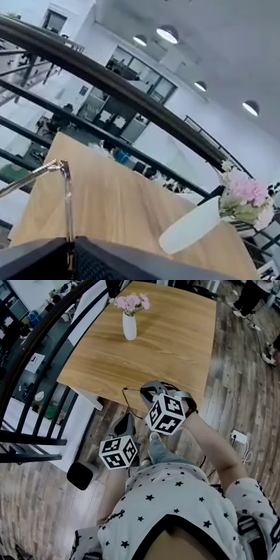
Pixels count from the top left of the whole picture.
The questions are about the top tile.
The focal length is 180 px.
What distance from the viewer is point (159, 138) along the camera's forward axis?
277.94 inches

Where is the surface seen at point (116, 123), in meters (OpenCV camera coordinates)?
(-0.847, -0.608, 6.781)

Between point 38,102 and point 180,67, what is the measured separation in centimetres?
628.1

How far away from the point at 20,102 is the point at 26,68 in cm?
52.6

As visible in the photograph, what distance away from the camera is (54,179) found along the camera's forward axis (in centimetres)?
38.3

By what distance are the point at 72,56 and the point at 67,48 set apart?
39 mm

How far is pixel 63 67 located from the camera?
1.883 ft

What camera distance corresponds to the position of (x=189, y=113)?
7078mm

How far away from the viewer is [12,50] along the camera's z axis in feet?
3.080

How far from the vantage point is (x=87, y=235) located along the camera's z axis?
0.327m

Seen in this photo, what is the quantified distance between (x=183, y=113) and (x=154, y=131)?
1.252 m

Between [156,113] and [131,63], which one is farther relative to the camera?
[131,63]

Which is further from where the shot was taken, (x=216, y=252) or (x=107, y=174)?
(x=216, y=252)

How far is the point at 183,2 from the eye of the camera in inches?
138.14

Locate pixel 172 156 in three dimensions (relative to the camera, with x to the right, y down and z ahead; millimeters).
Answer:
(1162, 558, 6619)

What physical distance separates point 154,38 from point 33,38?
5906mm

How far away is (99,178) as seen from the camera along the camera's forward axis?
0.519 meters

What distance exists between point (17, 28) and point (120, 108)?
6315mm

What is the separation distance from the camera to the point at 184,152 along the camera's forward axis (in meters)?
6.528

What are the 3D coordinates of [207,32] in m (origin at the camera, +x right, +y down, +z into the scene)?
(1.766, -2.557, 4.227)

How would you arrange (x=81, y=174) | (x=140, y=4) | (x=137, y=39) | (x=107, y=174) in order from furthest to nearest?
(x=137, y=39), (x=140, y=4), (x=107, y=174), (x=81, y=174)

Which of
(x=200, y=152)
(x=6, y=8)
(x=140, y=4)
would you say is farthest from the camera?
(x=140, y=4)

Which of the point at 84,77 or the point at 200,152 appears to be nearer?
the point at 84,77
